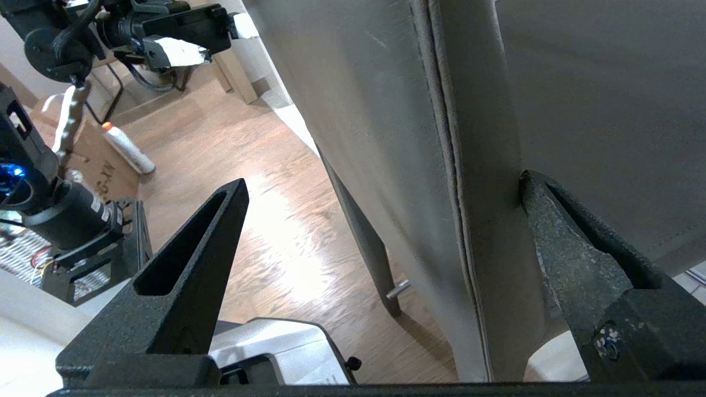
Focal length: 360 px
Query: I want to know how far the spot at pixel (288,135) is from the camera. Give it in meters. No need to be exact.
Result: 1.5 meters or so.
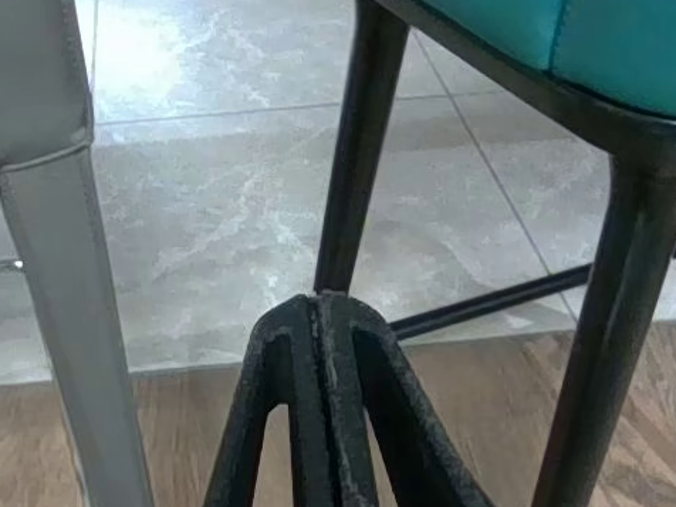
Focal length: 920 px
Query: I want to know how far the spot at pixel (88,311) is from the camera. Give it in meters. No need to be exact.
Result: 0.5 meters or so.
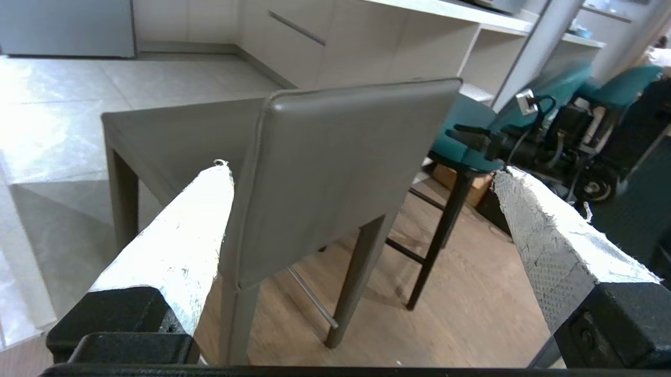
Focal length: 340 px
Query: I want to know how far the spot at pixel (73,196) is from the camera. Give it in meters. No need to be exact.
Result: 1.1 meters or so.
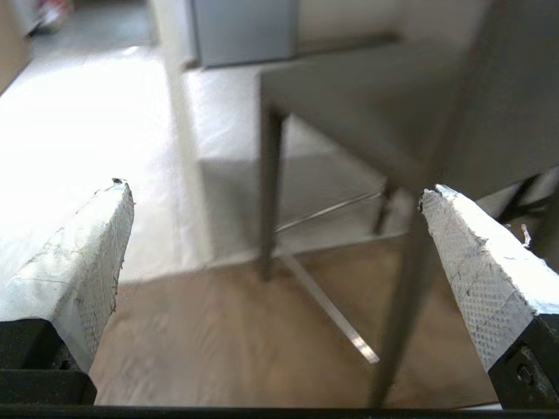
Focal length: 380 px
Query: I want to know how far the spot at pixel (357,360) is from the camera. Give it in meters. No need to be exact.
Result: 0.9 meters or so.
